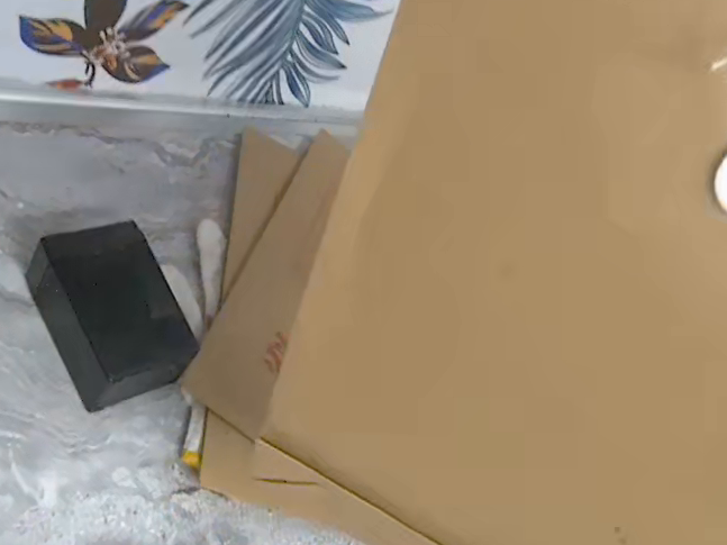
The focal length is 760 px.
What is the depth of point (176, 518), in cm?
47.2
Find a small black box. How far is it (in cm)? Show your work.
Location: (101, 292)
Edge pixels: (73, 232), (148, 390)
Apparent size = sqrt((148 - 73)**2 + (390 - 232)**2) = 175 px
Real size ~ 10.8 cm
Depth = focal length * real size / apparent size = 760 * 10.8 / 175 = 46.9 cm
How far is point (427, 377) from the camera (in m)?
0.319
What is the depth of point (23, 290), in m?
0.492
